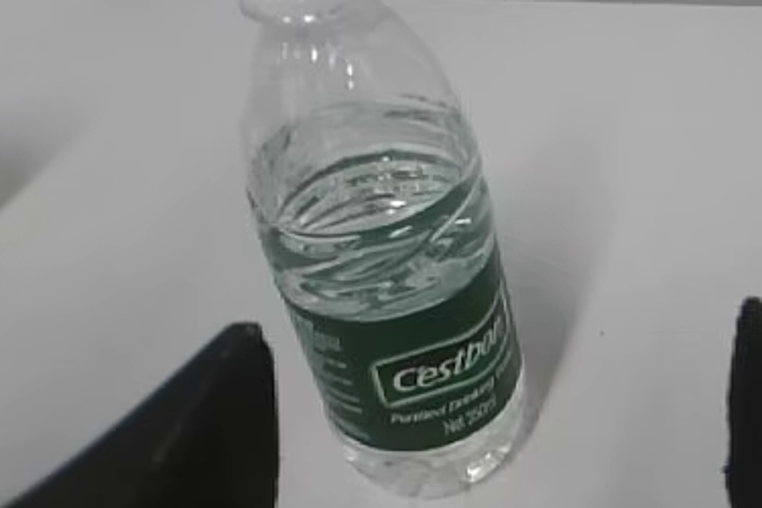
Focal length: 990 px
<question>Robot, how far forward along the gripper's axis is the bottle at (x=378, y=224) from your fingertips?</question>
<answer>~4.4in</answer>
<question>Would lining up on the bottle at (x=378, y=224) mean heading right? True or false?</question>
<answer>false</answer>
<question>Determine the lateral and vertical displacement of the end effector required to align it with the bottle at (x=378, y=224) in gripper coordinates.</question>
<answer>1.1in left, 1.5in down</answer>
